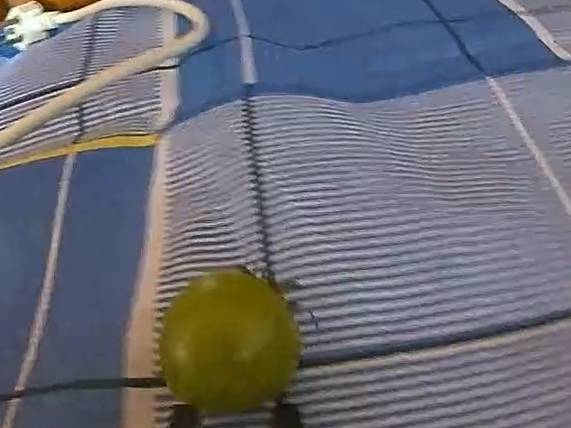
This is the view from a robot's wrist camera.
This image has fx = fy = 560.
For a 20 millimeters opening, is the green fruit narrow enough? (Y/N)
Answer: N
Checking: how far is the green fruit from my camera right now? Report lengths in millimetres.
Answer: 120
